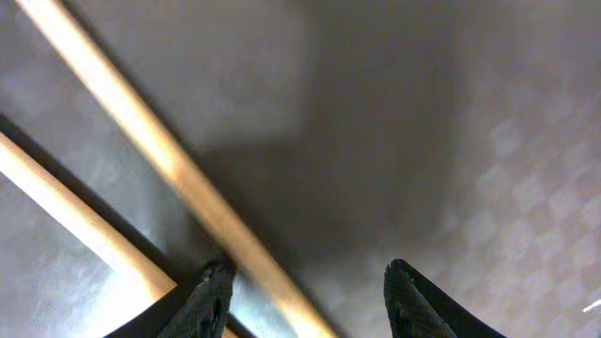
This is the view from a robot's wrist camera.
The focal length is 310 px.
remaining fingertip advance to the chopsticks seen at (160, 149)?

approx. 0.014 m

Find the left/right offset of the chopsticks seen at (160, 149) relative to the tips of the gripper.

left: 0.042 m

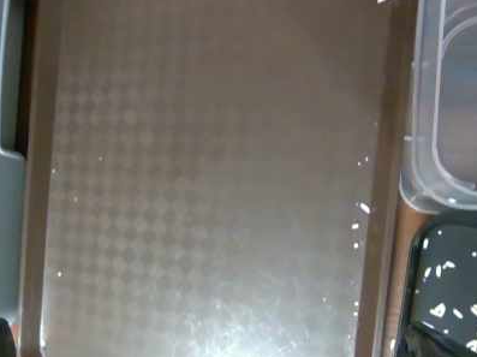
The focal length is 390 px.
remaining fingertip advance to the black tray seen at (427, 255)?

approx. 0.134 m

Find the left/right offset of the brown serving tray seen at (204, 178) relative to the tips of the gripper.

right: 0.002 m

